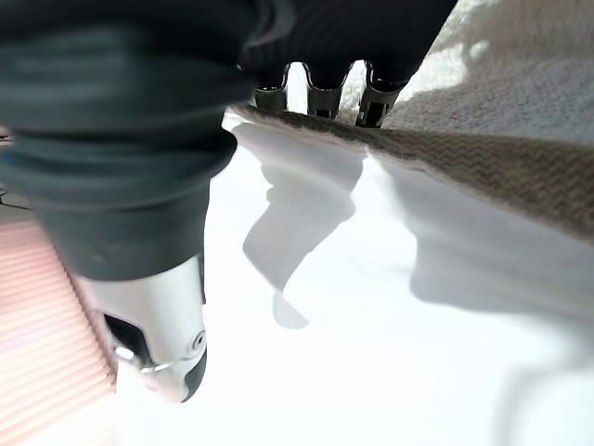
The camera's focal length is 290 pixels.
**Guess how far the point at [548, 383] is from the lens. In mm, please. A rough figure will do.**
~136 millimetres

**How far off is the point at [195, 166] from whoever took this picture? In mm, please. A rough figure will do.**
~56 millimetres

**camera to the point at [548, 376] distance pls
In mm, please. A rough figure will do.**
~136 millimetres

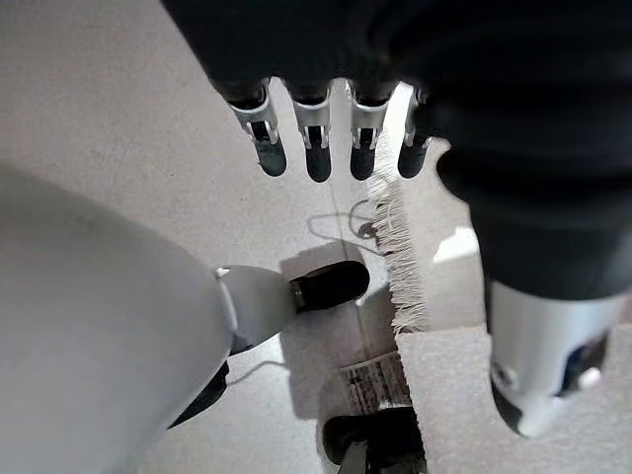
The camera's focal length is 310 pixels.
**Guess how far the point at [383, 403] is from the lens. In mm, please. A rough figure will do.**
~535 millimetres

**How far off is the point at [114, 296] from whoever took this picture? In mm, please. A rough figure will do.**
~125 millimetres

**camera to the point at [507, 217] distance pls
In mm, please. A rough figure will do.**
~61 millimetres

